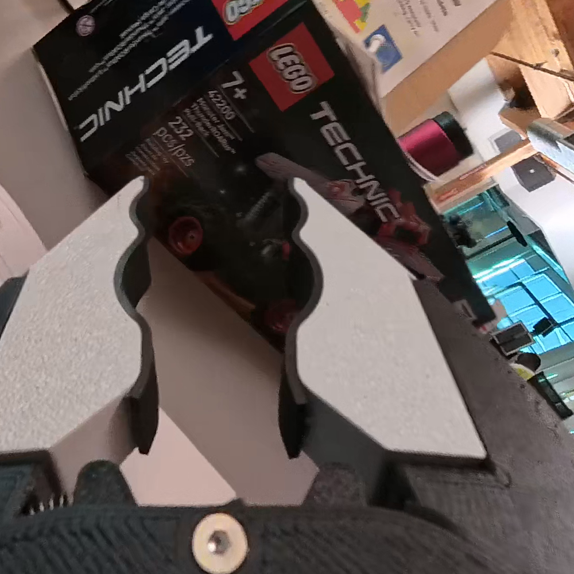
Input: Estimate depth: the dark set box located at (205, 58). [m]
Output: About 0.202 m.
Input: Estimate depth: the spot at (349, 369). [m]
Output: About 0.079 m.
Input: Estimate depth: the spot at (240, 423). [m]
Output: About 0.255 m.
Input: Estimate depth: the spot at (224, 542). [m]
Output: About 0.057 m.
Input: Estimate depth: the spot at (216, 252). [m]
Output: About 0.275 m.
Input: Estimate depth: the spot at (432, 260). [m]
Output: About 0.305 m.
